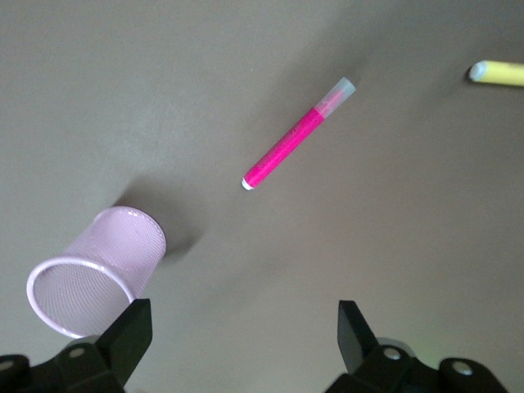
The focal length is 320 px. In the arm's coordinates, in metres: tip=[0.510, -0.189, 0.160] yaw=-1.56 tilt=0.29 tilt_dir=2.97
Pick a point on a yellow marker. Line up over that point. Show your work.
Yellow marker: pixel (488, 71)
Going straight down, the gripper lands at: (262, 198)
Offset right in the picture ≈ 0.189 m
Offset up in the picture ≈ 0.118 m
Picture right, in the arm's axes = (cos(yaw), sin(yaw)) = (cos(-1.56), sin(-1.56)) = (0.011, -1.000)
Picture up, in the arm's axes = (-sin(yaw), cos(yaw)) = (1.000, 0.011)
Move = offset right · picture right + offset up · picture up = 0.189 · (0.011, -1.000) + 0.118 · (1.000, 0.011) = (0.120, -0.188) m
Goal = tip + move = (0.510, -0.189) + (0.120, -0.188) = (0.630, -0.377) m
Length of the move = √(0.120² + (-0.188)²) = 0.223 m
Lined up already (within 0.02 m)? 0.223 ≥ 0.02, so no
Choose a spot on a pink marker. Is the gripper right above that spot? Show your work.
Pink marker: pixel (342, 89)
Going straight down, the gripper lands at: (262, 198)
Offset right in the picture ≈ 0.071 m
Offset up in the picture ≈ 0.105 m
Picture right, in the arm's axes = (cos(yaw), sin(yaw)) = (cos(-1.56), sin(-1.56)) = (0.011, -1.000)
Picture up, in the arm's axes = (-sin(yaw), cos(yaw)) = (1.000, 0.011)
Move = offset right · picture right + offset up · picture up = 0.071 · (0.011, -1.000) + 0.105 · (1.000, 0.011) = (0.106, -0.070) m
Goal = tip + move = (0.510, -0.189) + (0.106, -0.070) = (0.616, -0.259) m
Length of the move = √(0.106² + (-0.070)²) = 0.127 m
Lined up (within 0.02 m)? 0.127 ≥ 0.02, so no
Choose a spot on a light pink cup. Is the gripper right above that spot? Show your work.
Light pink cup: pixel (80, 290)
Going straight down, the gripper lands at: (262, 198)
Offset right in the picture ≈ -0.179 m
Offset up in the picture ≈ -0.076 m
Picture right, in the arm's axes = (cos(yaw), sin(yaw)) = (cos(-1.56), sin(-1.56)) = (0.011, -1.000)
Picture up, in the arm's axes = (-sin(yaw), cos(yaw)) = (1.000, 0.011)
Move = offset right · picture right + offset up · picture up = -0.179 · (0.011, -1.000) + (-0.076) · (1.000, 0.011) = (-0.078, 0.178) m
Goal = tip + move = (0.510, -0.189) + (-0.078, 0.178) = (0.432, -0.011) m
Length of the move = √((-0.078)² + 0.178²) = 0.194 m
Lined up (within 0.02 m)? 0.194 ≥ 0.02, so no
